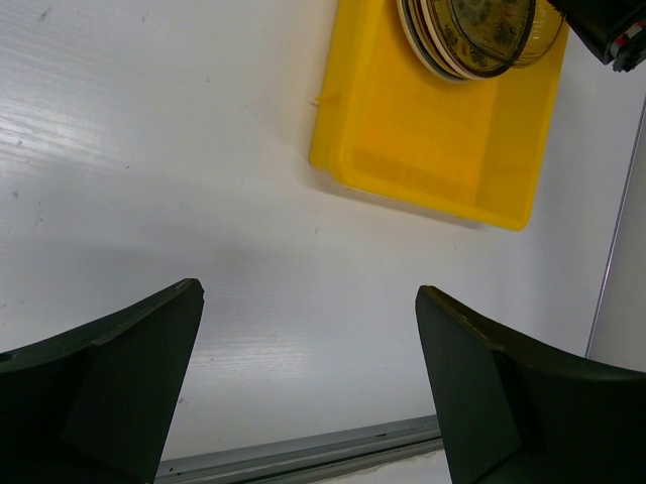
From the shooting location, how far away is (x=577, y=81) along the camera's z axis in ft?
1.75

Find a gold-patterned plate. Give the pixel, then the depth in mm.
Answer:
(475,31), 345 mm

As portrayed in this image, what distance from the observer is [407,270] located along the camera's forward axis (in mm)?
396

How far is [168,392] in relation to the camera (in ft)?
0.40

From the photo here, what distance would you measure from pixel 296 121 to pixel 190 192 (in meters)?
0.10

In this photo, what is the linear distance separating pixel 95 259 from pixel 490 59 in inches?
14.04

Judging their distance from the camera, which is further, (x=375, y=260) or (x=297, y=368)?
(x=375, y=260)

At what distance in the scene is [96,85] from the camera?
0.23 meters

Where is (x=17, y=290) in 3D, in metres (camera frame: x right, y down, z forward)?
(-0.171, 0.025, 0.219)

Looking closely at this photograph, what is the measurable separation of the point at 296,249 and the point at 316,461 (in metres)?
0.21

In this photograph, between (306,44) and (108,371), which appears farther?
(306,44)

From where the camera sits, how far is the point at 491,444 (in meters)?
0.08

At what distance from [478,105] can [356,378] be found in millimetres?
309

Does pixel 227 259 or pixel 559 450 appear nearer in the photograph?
pixel 559 450

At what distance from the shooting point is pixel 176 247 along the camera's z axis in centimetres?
26.5

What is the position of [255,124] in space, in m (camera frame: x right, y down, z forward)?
(-0.048, -0.087, 0.284)

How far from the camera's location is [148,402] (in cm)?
10.7

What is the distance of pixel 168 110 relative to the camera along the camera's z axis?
9.83 inches
